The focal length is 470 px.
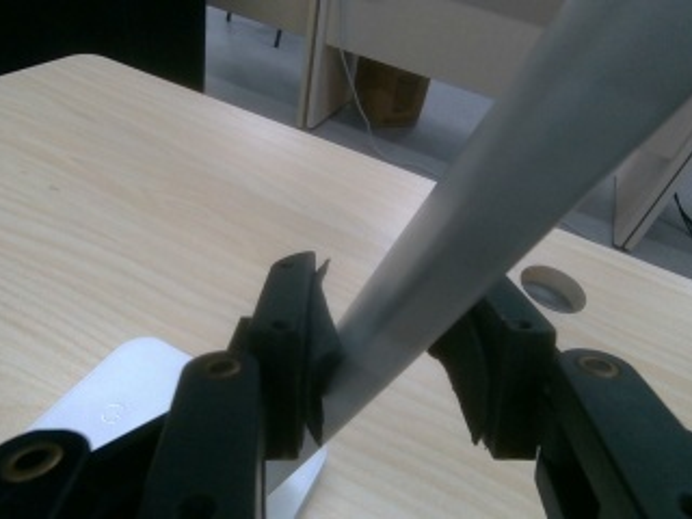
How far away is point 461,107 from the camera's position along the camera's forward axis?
2.17 metres

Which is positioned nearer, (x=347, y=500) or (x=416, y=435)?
(x=347, y=500)

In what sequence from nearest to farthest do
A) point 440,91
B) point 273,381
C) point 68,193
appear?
point 273,381 → point 68,193 → point 440,91

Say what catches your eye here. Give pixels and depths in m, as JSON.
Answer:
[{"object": "light wooden table", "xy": [42, 204], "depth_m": 0.330}]

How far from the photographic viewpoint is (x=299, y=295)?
0.09 metres

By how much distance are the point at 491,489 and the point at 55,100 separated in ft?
1.58

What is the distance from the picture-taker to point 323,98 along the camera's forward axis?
1.74 meters

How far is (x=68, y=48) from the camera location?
0.94 meters

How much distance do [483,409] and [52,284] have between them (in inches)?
11.20

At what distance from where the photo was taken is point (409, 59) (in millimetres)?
1476

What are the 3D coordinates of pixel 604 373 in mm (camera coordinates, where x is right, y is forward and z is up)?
(38, 70, -17)

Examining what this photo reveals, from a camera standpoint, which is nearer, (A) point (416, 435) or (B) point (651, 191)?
(A) point (416, 435)

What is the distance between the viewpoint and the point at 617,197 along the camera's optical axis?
1.74 meters

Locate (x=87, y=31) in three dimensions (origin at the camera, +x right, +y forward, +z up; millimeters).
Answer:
(-541, 968, 478)

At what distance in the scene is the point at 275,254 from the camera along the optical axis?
33.3cm

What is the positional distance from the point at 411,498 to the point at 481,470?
4.1cm

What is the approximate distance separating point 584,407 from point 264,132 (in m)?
0.43

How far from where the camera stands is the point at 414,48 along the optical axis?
57.16 inches
